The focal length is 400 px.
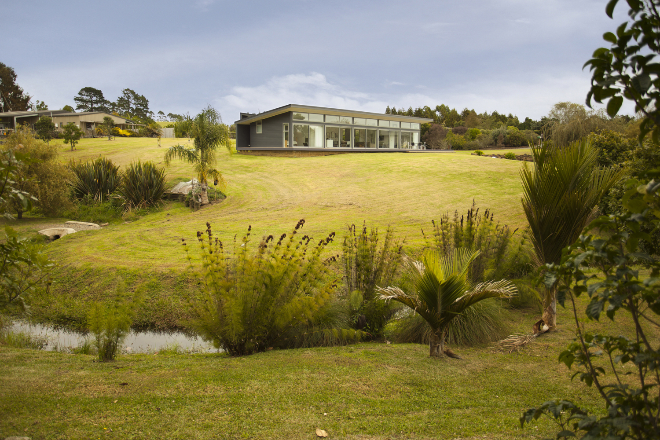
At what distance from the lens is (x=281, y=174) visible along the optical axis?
79.0ft

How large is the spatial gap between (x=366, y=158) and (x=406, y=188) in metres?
8.84

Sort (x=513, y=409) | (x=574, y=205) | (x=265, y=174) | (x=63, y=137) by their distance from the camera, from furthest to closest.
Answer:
1. (x=63, y=137)
2. (x=265, y=174)
3. (x=574, y=205)
4. (x=513, y=409)

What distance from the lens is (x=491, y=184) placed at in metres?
20.5

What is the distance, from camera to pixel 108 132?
4844 centimetres

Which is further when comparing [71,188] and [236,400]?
[71,188]

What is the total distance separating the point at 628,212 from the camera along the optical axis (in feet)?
5.43

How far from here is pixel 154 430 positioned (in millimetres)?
2947

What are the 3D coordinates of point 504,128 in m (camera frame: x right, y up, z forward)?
(22.08, 11.61, 50.50)

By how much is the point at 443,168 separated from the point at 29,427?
937 inches

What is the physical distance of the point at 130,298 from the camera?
8.54m

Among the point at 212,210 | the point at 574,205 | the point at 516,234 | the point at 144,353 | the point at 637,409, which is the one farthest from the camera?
the point at 212,210

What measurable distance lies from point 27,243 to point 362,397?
9.80 feet

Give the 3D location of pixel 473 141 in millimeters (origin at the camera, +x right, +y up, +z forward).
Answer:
(17854, 9816, 49594)

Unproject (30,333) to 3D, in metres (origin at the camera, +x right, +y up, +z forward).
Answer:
(-5.49, -2.08, 7.31)

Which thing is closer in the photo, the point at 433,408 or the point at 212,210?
the point at 433,408

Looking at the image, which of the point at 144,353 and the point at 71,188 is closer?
the point at 144,353

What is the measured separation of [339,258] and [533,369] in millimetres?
5735

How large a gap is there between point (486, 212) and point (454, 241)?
76cm

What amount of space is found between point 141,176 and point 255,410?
52.9 feet

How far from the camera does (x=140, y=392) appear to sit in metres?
3.59

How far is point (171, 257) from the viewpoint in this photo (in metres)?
10.5

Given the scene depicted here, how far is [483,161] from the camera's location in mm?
26422
